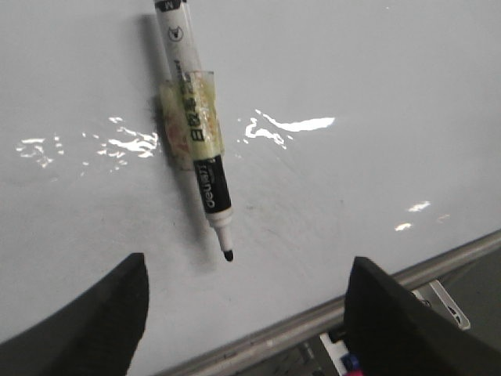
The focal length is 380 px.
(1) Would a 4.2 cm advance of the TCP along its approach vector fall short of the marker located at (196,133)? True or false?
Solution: True.
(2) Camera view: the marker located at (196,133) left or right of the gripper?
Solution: Left.
